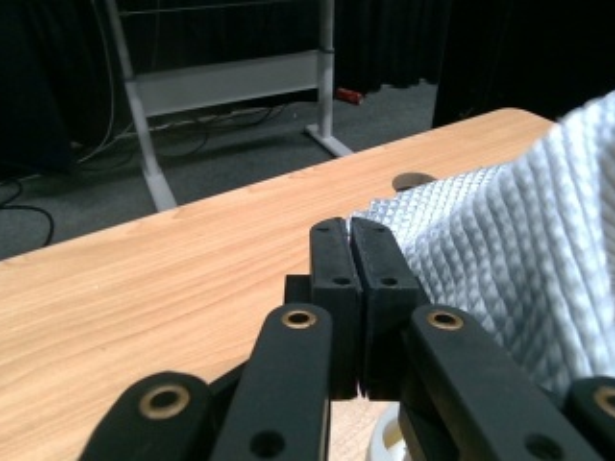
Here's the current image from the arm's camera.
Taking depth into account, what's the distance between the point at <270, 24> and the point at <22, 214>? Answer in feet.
Roughly 4.1 feet in a straight line.
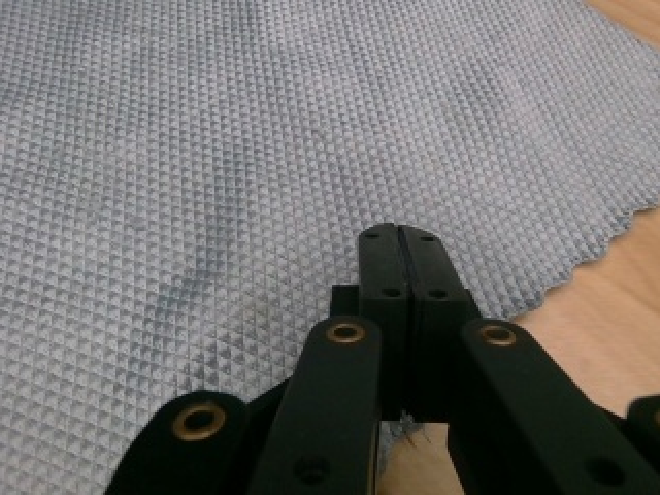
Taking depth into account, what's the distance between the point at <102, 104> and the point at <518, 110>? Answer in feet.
Roughly 0.5 feet in a straight line.
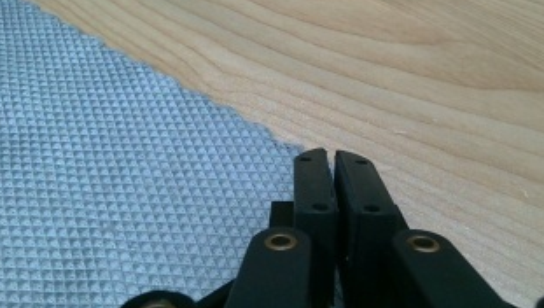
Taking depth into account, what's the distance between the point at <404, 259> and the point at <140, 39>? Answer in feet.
Roughly 0.4 feet in a straight line.
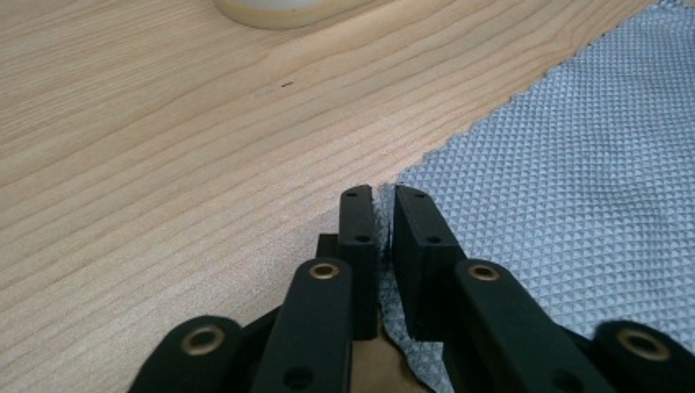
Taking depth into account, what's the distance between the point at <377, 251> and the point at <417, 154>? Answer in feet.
Roughly 0.2 feet in a straight line.
